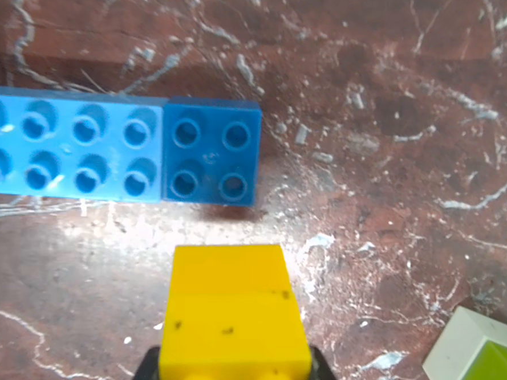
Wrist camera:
1. what move in the camera's directions, left/right, up/down and forward/back, gets the light-blue brick near 66,145 to where the dark-blue brick near 211,151 is? Roughly is fine.
Right: 49 mm, down: 2 mm, back: 1 mm.
2. Does the dark-blue brick near 211,151 come in narrower than 21 mm? Reply YES or NO.
NO.
